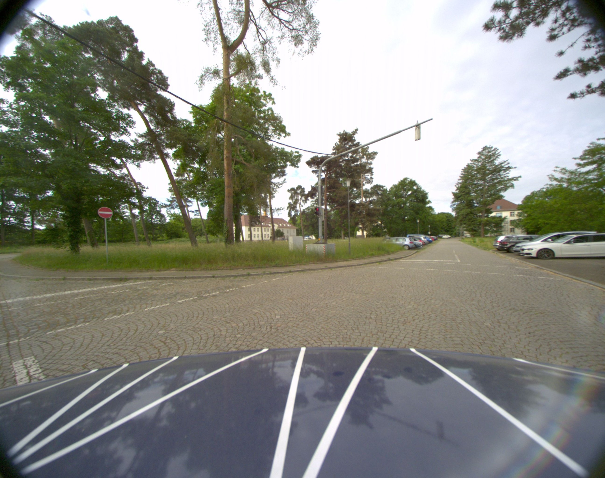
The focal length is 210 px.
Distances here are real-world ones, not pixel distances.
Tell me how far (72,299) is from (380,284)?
970 cm

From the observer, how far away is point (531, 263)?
39.0ft

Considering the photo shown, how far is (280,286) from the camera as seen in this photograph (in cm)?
767

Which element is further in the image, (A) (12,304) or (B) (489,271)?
(B) (489,271)

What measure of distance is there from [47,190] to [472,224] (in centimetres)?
9175

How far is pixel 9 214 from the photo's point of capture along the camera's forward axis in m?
51.6

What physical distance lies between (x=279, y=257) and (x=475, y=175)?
85166mm

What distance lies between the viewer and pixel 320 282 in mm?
7795

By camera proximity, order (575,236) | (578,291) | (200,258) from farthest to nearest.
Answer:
(575,236)
(200,258)
(578,291)

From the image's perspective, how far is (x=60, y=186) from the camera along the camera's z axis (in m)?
12.3

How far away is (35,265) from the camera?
536 inches

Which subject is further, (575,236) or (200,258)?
(575,236)

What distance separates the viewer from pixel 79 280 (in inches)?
367

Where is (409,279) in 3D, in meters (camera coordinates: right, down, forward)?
(4.00, 1.43, 8.03)

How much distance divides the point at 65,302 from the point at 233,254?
633 centimetres

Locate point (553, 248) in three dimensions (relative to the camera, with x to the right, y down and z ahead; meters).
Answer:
(14.58, 0.41, 12.42)

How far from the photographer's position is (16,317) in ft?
16.4

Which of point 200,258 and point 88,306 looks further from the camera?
point 200,258

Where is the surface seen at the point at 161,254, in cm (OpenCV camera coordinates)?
(-746, 71, 1111)

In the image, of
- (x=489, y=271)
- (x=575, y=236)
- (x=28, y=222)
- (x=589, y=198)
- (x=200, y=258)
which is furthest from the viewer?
(x=28, y=222)

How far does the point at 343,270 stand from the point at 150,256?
414 inches

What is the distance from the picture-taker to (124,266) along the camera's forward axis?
35.3 ft

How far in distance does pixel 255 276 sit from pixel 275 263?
225 cm
